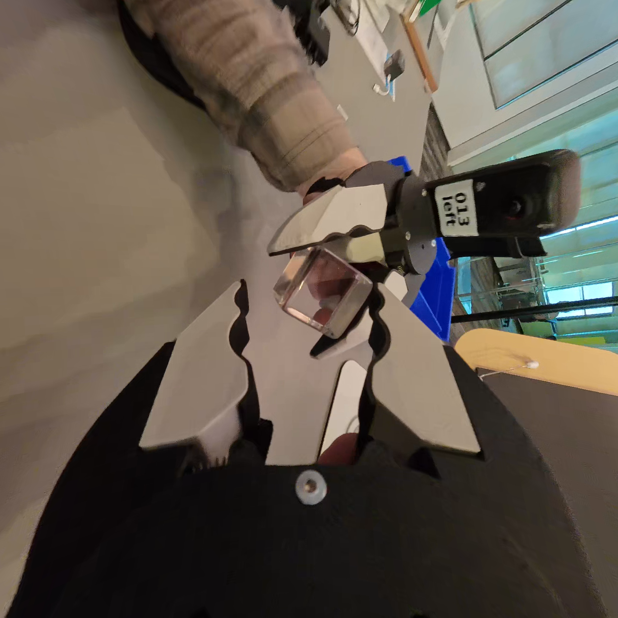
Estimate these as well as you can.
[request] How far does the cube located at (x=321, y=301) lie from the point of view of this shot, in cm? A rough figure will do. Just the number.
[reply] 13
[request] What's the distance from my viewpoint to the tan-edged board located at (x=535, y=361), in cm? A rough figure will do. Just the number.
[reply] 31
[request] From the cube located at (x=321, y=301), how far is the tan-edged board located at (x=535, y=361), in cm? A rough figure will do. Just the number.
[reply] 33
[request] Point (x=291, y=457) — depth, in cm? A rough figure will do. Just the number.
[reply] 31
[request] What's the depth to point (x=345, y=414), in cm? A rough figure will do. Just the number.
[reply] 39
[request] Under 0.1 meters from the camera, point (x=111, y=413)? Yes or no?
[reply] yes
